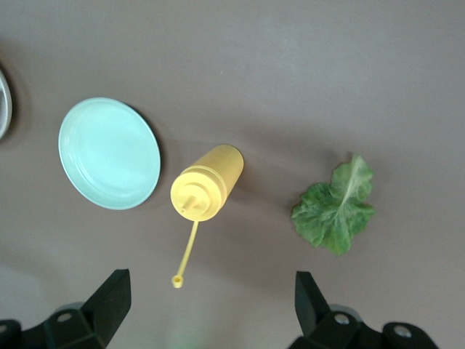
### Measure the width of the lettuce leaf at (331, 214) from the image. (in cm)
About 15 cm

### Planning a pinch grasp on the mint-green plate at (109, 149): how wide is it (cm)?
About 20 cm

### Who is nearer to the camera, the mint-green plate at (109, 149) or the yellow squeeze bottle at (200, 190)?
The yellow squeeze bottle

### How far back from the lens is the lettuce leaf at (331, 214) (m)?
About 0.45 m

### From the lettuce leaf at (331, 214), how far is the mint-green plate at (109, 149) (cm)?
About 40 cm

